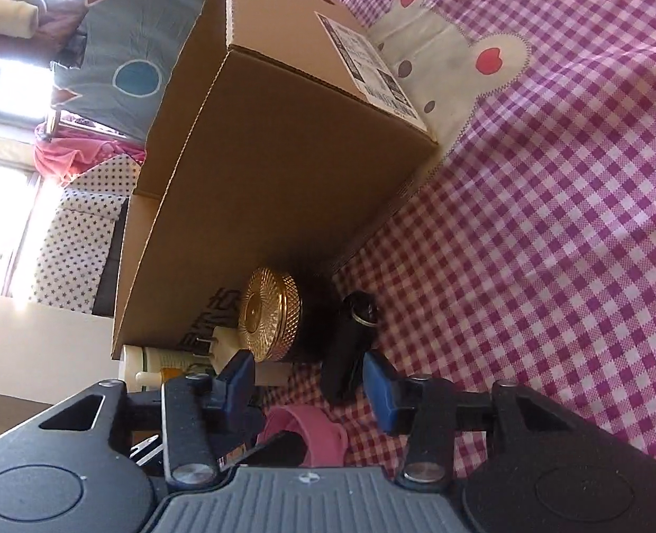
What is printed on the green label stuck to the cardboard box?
The label on the cardboard box is white rather than green, and its printing is too small for me to read.
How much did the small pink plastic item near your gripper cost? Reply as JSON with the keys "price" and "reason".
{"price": null, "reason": "I can't tell what it cost from the photo, as no price is visible on it."}
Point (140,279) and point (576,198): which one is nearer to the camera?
Point (576,198).
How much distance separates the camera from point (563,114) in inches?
Close to 4.7 in.
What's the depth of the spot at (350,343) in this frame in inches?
About 7.5 in from the camera.
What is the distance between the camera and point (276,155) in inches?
Depth: 6.5 in.
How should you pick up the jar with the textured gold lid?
Grip it gently but firmly around its sides, rather than pulling on the lid, in case the lid is loose.
